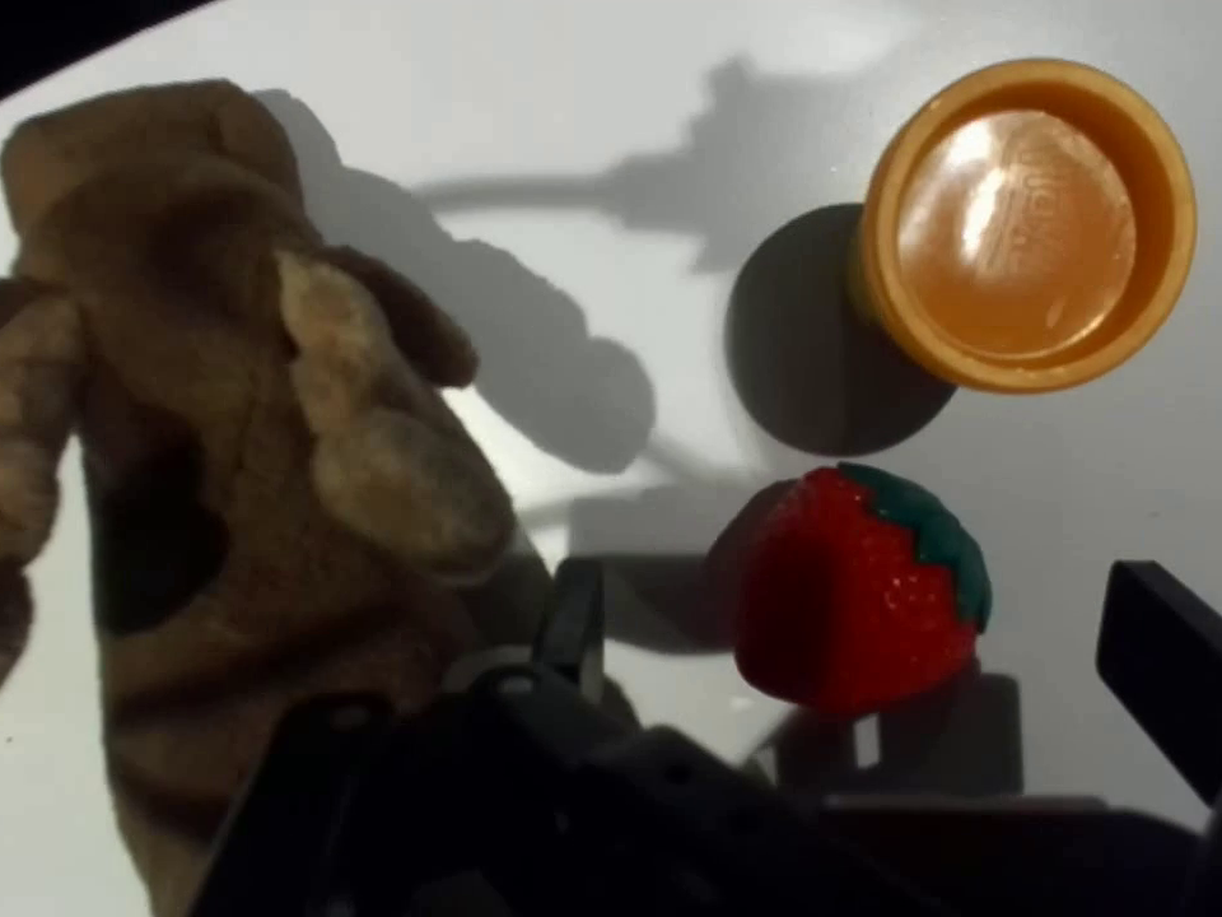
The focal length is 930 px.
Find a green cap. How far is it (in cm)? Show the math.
Location: (950, 543)
Opposite edges: (876, 469), (989, 605)
Apparent span = sqrt((989 - 876)**2 + (605 - 469)**2) = 177 px
Real span ~ 3.2 cm
Depth = focal length * real span / apparent span = 930 * 3.2 / 177 = 16.8 cm
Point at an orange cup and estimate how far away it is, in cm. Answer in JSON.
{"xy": [1020, 234], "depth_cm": 15.0}
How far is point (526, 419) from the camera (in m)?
0.201
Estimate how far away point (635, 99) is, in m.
0.195
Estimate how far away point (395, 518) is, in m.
0.115
